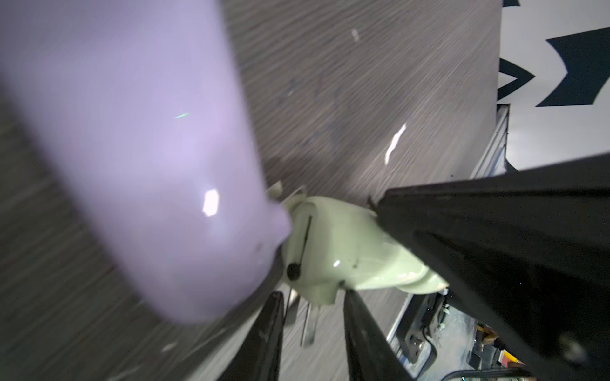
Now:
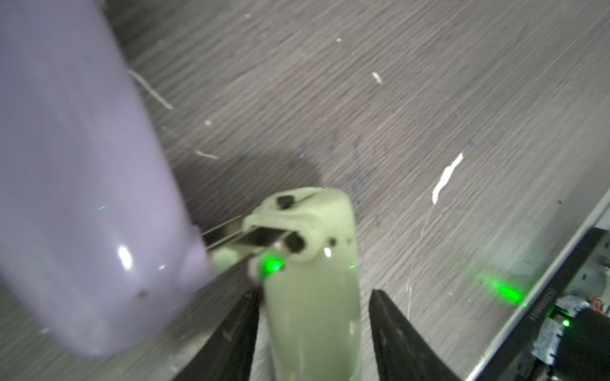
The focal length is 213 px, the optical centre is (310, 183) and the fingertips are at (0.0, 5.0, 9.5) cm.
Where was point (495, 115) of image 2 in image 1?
[425, 97]
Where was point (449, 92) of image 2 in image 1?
[401, 68]
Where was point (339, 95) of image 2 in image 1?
[326, 40]
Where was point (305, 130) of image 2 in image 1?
[294, 67]
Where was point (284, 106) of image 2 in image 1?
[278, 34]
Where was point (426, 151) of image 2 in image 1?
[383, 116]
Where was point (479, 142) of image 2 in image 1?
[415, 117]
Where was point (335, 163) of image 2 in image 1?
[319, 109]
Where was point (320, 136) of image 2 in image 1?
[308, 77]
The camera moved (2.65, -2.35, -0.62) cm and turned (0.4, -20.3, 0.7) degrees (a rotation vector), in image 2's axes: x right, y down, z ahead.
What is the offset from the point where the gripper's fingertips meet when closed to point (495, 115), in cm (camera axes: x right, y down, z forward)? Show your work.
Match in image 1: (425, 97)
Lens distortion: small
Without the rotation = (425, 97) rotated by (-0.4, 20.3, -0.7) degrees = (550, 68)
Parallax in x = 550 - 495 = 55 px
Pixels from centre = 550 - 310 = 240 px
Depth = (focal length * move right - pixels from centre * move ahead) / parallax = (213 * 2.65 - 240 * (-0.62)) / 55 = (564.45 - (-148.8)) / 55 = 713.25 / 55 = 13.0 cm
Right of the camera ~ 11.2 cm
Down from the camera ~ -3.9 cm
Offset = (right, down, depth) - fingertips = (11.2, -3.9, 13.0) - (0.0, 5.0, 9.5) = (11.2, -8.9, 3.5) cm
If I closed now, would that point be between the fingertips? no
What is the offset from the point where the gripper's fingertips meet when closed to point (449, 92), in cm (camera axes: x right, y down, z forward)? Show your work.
Match in image 1: (401, 68)
Lens distortion: small
Without the rotation = (401, 68) rotated by (-0.4, 20.3, -0.7) degrees = (509, 38)
Parallax in x = 509 - 449 = 60 px
Pixels from centre = 509 - 310 = 199 px
Depth = (focal length * move right - pixels from centre * move ahead) / parallax = (213 * 2.65 - 199 * (-0.62)) / 60 = (564.45 - (-123.38)) / 60 = 687.83 / 60 = 11.5 cm
Right of the camera ~ 7.5 cm
Down from the camera ~ -4.5 cm
Offset = (right, down, depth) - fingertips = (7.5, -4.5, 11.5) - (0.0, 5.0, 9.5) = (7.5, -9.5, 2.0) cm
If I closed now, would that point be between the fingertips? no
